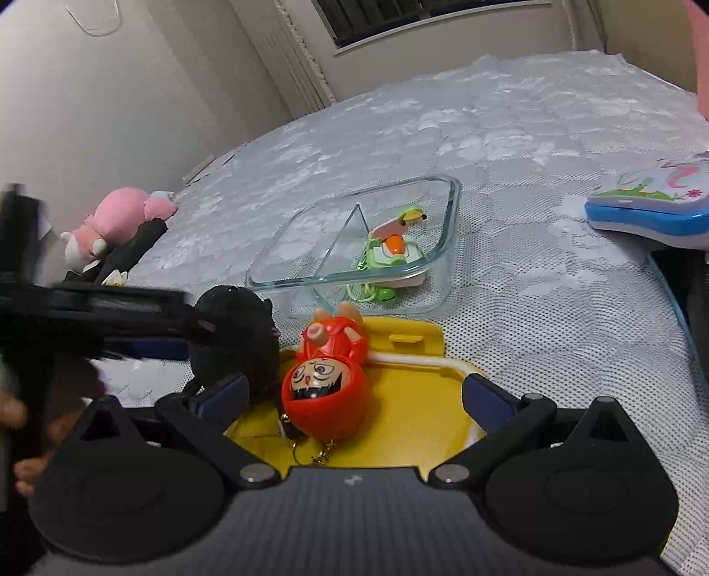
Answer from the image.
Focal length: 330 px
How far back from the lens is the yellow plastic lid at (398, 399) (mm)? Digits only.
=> 202
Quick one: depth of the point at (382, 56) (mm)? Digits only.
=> 1743
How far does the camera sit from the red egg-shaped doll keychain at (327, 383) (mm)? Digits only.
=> 174
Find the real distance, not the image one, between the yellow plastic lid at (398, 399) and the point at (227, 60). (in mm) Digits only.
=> 2246
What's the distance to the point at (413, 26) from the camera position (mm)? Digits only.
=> 1543
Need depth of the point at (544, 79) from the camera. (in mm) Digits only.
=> 574
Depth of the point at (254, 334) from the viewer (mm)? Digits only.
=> 209
